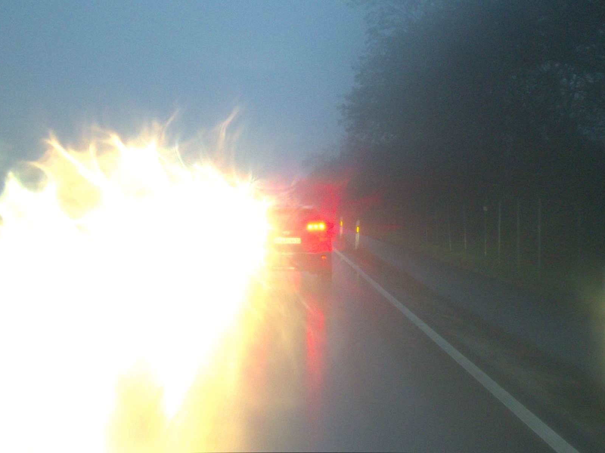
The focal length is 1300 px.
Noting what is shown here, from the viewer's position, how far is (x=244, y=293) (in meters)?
23.9

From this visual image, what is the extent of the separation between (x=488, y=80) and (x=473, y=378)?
748 inches

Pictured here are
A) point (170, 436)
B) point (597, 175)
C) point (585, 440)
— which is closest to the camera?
point (170, 436)

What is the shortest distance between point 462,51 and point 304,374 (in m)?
10.8

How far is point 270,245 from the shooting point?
78.7ft

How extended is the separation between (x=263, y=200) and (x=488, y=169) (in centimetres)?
2749

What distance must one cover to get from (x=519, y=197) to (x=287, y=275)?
23.5 metres

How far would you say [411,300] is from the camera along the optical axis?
20159mm

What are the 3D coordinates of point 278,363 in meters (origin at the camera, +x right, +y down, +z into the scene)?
(-0.45, 2.51, 23.87)

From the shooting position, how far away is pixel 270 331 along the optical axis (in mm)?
23825

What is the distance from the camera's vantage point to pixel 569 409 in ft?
33.1

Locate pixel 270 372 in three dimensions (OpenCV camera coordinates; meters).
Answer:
(-0.58, 2.66, 23.79)

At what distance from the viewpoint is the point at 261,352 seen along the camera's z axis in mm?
23888

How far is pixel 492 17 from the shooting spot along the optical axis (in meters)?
31.1

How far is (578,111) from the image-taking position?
35.6 meters

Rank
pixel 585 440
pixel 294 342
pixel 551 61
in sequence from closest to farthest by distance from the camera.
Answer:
pixel 585 440 → pixel 294 342 → pixel 551 61

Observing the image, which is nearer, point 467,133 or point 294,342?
point 294,342

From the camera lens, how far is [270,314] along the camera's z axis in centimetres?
2398

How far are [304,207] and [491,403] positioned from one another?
45.4ft

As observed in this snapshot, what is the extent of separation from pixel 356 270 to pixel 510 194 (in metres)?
24.0

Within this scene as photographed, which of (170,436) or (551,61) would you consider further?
(551,61)

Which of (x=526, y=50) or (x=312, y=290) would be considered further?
(x=526, y=50)

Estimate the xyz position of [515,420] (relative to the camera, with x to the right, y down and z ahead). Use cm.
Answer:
(163, 148, 995)
